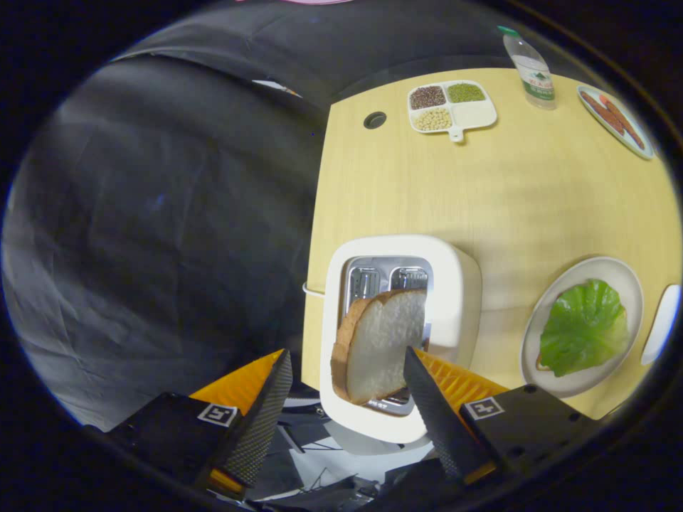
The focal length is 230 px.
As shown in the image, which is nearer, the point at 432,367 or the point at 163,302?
the point at 432,367

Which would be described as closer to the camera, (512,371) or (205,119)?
(512,371)

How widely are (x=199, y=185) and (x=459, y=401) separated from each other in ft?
2.084

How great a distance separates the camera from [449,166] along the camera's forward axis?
0.321 m

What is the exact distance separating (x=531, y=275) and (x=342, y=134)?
0.515m

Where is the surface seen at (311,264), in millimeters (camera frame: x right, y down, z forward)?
(-65, 20, 514)

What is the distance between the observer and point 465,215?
30.3 cm

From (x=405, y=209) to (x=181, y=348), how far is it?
670 mm

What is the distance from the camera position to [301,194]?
643mm

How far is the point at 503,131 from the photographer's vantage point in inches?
10.01

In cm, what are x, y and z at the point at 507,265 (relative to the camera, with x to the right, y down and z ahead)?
(22.2, 1.2, 25.5)

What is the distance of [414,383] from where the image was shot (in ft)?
0.375

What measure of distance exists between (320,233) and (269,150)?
0.320m

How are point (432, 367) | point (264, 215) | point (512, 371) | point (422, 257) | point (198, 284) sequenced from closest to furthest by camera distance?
point (432, 367) → point (422, 257) → point (512, 371) → point (198, 284) → point (264, 215)

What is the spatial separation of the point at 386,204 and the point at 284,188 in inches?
13.35

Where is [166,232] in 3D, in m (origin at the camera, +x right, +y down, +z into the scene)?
(-0.422, -0.071, 0.444)

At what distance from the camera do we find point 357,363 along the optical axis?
13.2 cm

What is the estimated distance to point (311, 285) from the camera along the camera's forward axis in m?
0.511

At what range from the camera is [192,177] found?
46.1 cm

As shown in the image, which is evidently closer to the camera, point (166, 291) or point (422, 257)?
point (422, 257)

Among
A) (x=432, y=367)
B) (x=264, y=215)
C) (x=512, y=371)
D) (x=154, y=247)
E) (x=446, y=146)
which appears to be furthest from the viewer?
(x=264, y=215)

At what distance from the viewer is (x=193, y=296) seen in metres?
0.505

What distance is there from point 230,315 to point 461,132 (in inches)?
27.65
